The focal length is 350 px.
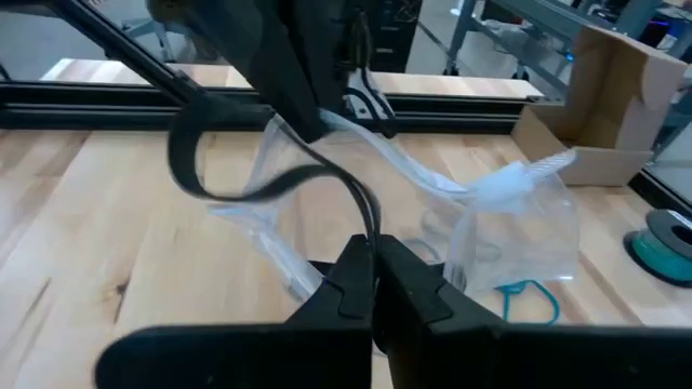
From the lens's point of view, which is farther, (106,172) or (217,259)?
(106,172)

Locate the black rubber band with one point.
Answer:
(371,229)

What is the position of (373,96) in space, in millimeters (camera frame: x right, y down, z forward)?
(34, -117, 426)

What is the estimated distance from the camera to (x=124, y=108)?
0.390 metres

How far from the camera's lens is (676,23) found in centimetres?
232.4

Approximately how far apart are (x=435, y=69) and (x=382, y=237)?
2.669m

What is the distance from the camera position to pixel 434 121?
0.456 meters

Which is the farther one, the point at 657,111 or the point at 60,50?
the point at 60,50

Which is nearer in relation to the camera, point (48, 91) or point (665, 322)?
point (665, 322)

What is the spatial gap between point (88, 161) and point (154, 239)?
13.5 centimetres

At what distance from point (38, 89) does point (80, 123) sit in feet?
0.226

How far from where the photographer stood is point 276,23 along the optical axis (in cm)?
11.6

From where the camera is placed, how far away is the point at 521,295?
0.941 feet

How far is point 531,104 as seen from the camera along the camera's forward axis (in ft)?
1.478

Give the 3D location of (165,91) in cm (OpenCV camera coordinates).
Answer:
(-19.3, -10.9, 37.4)

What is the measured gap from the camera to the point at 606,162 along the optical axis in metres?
0.391

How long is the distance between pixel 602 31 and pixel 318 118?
0.393 meters

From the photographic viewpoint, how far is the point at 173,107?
1.333 feet
